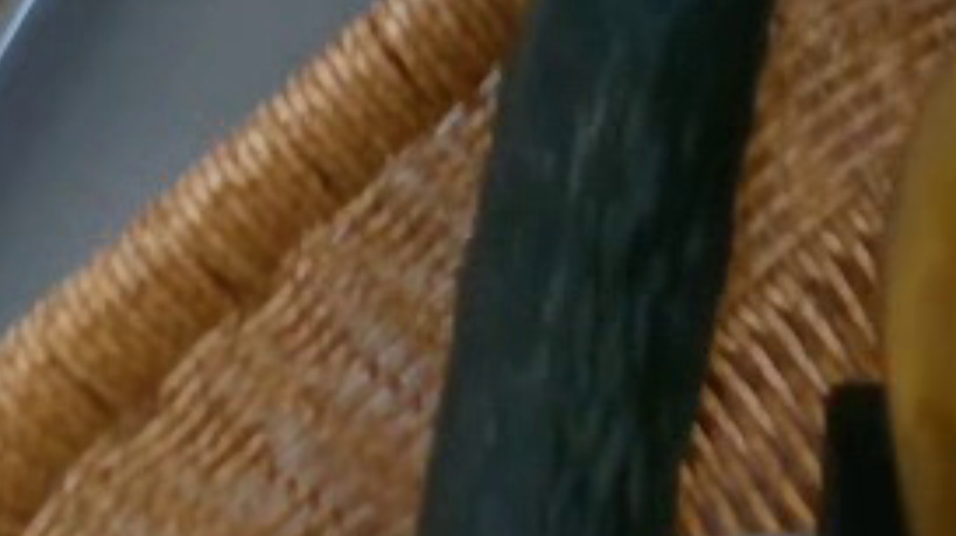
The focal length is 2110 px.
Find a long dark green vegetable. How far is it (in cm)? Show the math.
Location: (625, 110)
Edges: (522, 35), (755, 84)
Apparent size = sqrt((755 - 522)**2 + (84 - 35)**2) = 238 px
Real size ~ 3.1 cm
Depth = focal length * real size / apparent size = 2110 * 3.1 / 238 = 27.5 cm
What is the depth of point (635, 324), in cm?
27.5
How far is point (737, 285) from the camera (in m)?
0.340
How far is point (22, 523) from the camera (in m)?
0.315
